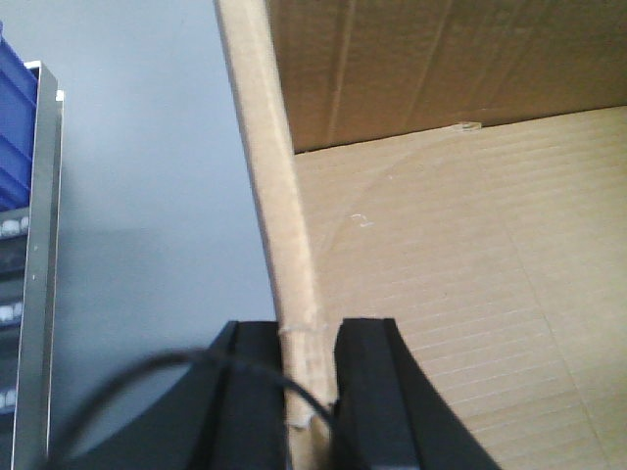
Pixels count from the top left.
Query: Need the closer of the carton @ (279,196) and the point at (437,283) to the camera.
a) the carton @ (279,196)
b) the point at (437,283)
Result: a
